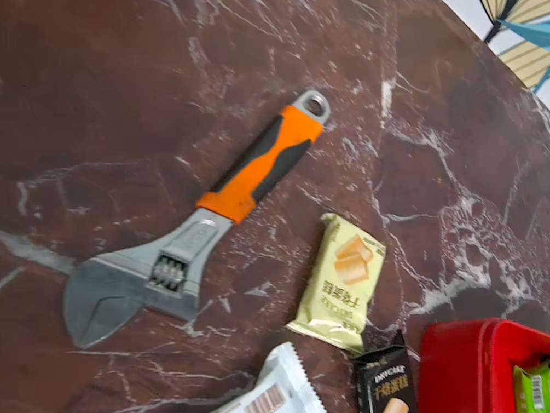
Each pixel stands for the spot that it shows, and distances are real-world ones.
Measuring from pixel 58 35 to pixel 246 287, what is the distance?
0.505ft

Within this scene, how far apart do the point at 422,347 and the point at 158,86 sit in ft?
0.789

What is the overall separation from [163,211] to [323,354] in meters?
0.124

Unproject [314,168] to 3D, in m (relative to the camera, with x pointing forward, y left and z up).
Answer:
(0.263, -0.029, 0.024)

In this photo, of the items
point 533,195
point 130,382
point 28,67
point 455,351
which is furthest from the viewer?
point 533,195

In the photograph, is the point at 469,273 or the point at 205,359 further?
the point at 469,273

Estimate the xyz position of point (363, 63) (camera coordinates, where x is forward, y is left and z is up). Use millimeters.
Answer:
(316, -76, 111)

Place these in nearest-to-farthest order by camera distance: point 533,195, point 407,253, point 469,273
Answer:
point 407,253, point 469,273, point 533,195

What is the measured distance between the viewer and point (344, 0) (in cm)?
32.6

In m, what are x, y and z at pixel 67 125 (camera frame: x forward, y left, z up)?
(0.205, 0.100, 0.035)

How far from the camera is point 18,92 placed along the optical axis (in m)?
0.201

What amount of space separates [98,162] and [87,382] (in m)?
0.099

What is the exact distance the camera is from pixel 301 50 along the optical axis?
0.288 m

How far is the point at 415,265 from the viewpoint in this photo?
0.918 feet

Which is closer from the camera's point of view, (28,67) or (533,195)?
(28,67)

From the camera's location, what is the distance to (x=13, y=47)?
0.206 m

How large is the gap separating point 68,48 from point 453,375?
0.286m

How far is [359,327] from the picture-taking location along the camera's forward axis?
8.94 inches

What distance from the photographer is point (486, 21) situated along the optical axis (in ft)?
1.414

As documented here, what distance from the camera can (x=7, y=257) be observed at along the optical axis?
0.178 meters

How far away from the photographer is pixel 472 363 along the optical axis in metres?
0.213

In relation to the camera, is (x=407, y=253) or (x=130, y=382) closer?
(x=130, y=382)

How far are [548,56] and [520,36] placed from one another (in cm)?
4.9
